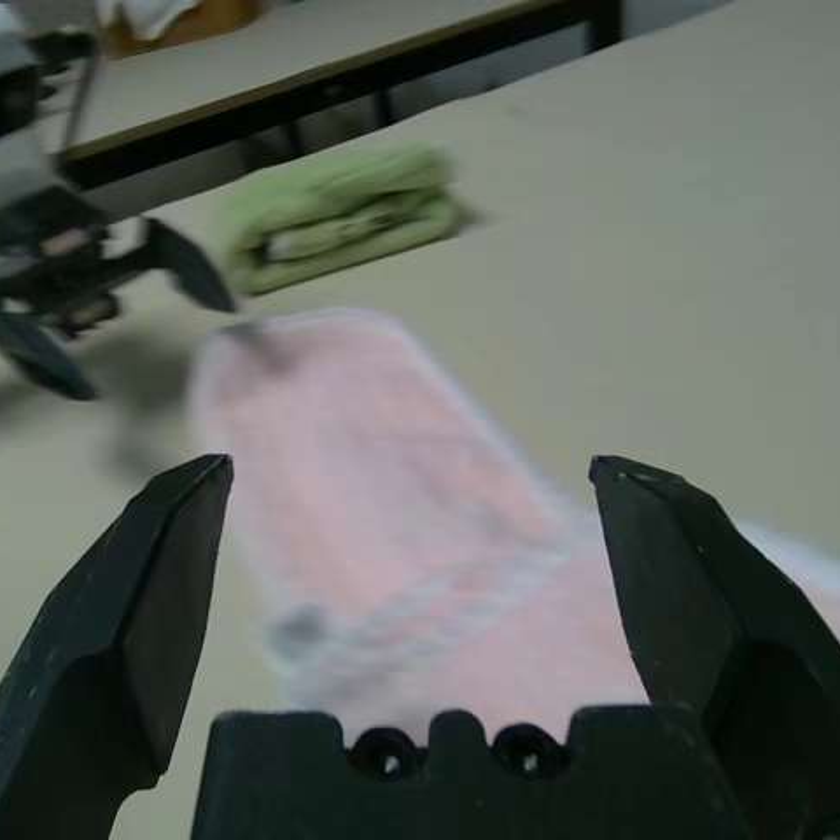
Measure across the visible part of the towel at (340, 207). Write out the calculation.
Actual size: about 15.8 cm
Opposite edges: (222, 244), (448, 175)
Size in pixels = sqrt((448 - 222)^2 + (244 - 175)^2) = 236 px
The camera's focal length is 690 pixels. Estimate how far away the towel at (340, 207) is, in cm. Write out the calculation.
Distance from the camera = focal length * actual size / size in pixels = 690 * 15.8 / 236 = 46.2 cm
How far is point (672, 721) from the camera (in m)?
0.065
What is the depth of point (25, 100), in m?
0.265
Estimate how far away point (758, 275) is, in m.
0.371
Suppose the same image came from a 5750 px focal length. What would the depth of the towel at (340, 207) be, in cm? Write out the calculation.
Distance from the camera = focal length * actual size / size in pixels = 5750 * 15.8 / 236 = 385.0 cm
